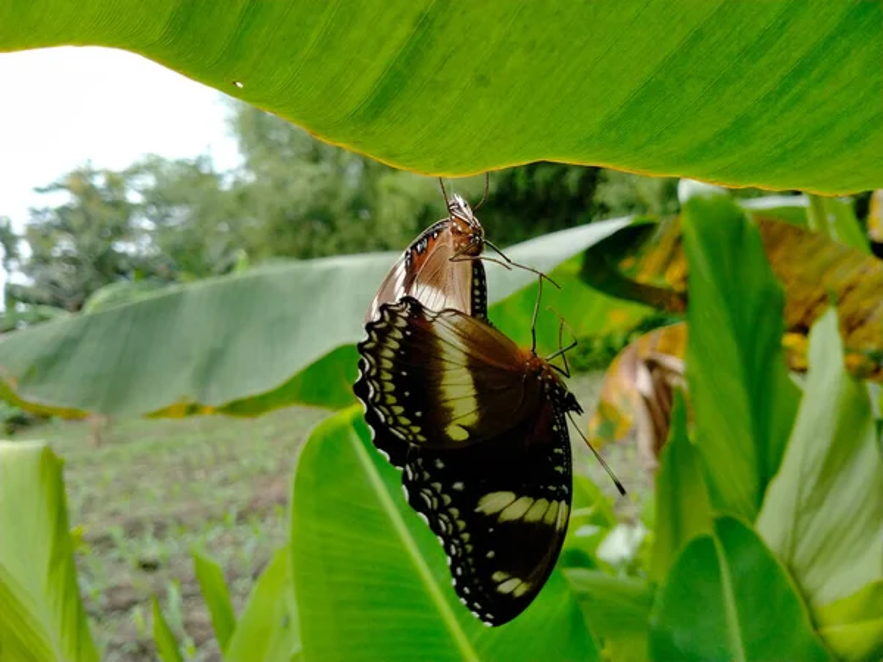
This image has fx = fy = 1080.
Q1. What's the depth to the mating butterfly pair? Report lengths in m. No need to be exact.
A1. 0.20 m

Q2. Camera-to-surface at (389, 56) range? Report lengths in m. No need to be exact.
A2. 0.20 m

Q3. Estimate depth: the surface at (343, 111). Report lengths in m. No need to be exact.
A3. 0.20 m

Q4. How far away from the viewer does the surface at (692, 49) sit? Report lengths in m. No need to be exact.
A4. 0.20 m

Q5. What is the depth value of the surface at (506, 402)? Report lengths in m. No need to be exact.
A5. 0.20 m

